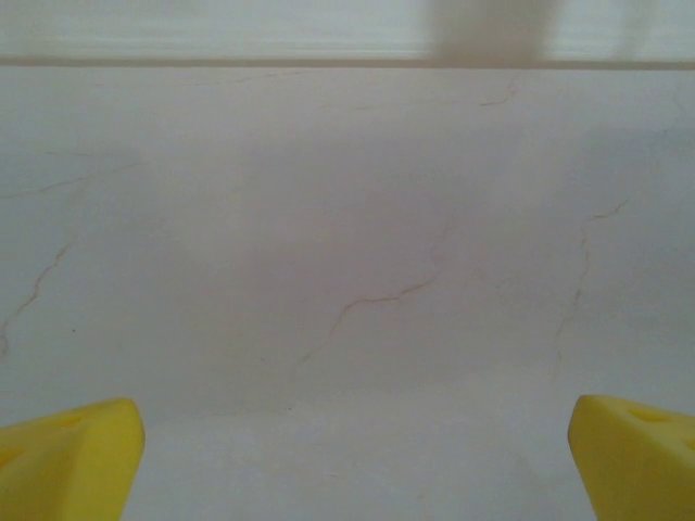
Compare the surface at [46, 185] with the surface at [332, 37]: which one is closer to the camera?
The surface at [46, 185].
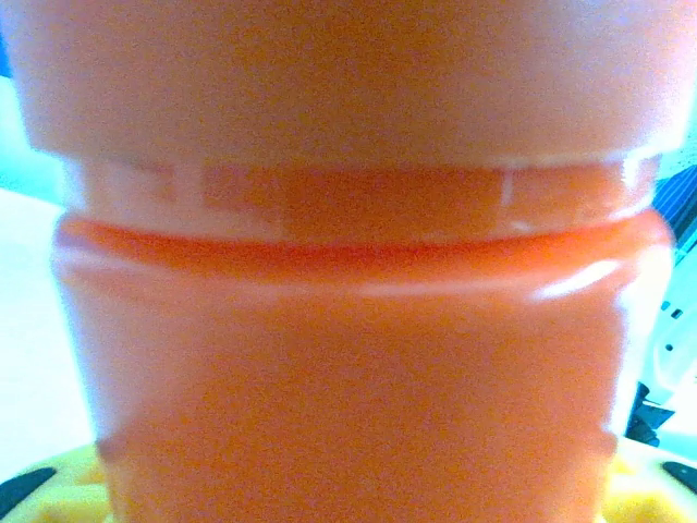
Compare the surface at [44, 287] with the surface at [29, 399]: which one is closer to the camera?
The surface at [29, 399].
